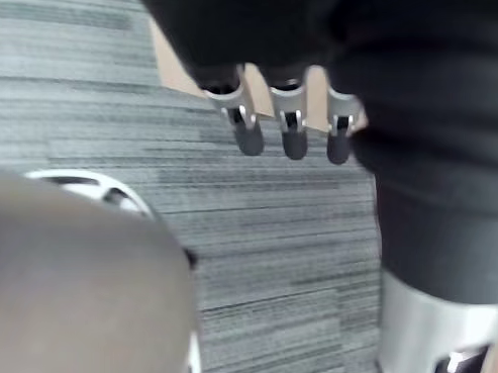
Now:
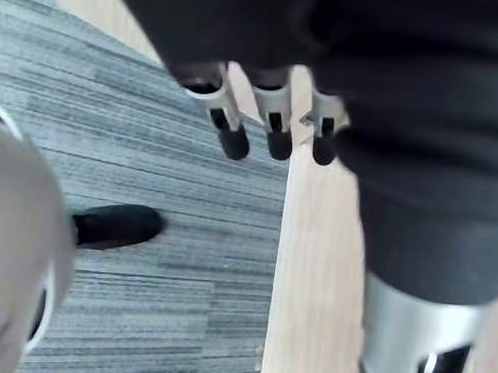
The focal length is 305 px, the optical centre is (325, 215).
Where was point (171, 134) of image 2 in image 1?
[271, 169]
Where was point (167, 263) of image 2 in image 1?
[297, 281]
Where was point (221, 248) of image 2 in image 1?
[334, 257]
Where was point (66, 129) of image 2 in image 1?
[193, 191]
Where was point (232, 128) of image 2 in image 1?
on the gripper
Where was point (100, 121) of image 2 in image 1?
[216, 176]
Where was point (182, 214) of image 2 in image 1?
[297, 236]
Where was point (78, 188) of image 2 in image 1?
[217, 238]
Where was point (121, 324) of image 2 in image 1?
[277, 340]
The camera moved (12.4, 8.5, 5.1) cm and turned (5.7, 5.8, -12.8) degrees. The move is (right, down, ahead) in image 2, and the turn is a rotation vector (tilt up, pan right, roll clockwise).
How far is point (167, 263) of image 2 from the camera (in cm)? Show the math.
Same point in image 1: (297, 281)
Lens distortion: small
With the camera's turn undone = (297, 281) rotated by (-5.7, -5.8, 12.8) degrees = (246, 303)
Shift in x = 246 - 167 = 79 px
Pixels from centre = 246 - 325 = -79 px
Depth = (focal length * move right - pixels from centre * move ahead) / shift = (305 * 12.4 - (-79) * 5.1) / 79 = (3782 - (-402.9)) / 79 = 4184.9 / 79 = 53.0 cm
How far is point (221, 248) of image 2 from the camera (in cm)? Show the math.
Same point in image 1: (334, 257)
Lens distortion: small
With the camera's turn undone = (334, 257) rotated by (-5.7, -5.8, 12.8) degrees = (290, 286)
Shift in x = 290 - 221 = 69 px
Pixels from centre = 290 - 325 = -35 px
Depth = (focal length * move right - pixels from centre * move ahead) / shift = (305 * 12.4 - (-35) * 5.1) / 69 = (3782 - (-178.5)) / 69 = 3960.5 / 69 = 57.4 cm
